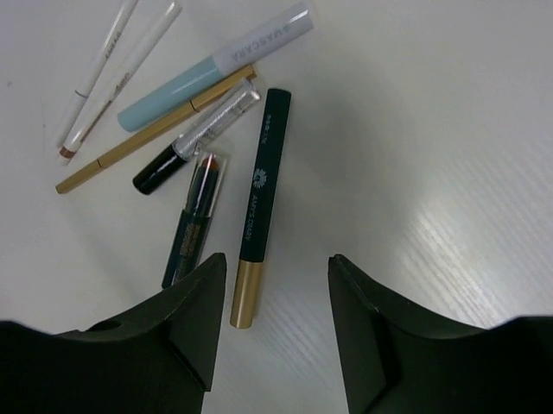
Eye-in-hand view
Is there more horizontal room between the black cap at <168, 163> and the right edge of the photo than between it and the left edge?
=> yes
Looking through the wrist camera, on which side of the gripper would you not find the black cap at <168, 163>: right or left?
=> right
